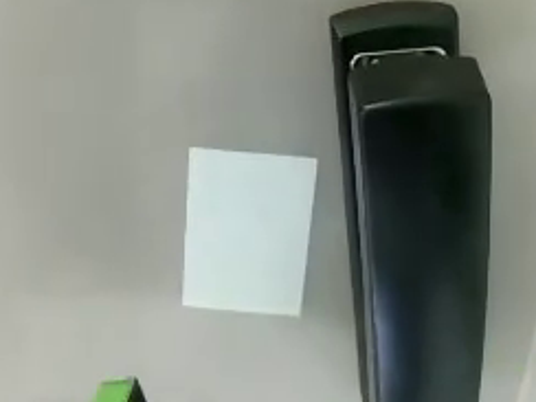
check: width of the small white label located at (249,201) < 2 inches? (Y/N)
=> Y
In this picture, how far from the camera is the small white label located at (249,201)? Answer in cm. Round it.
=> It's roughly 22 centimeters from the lens.
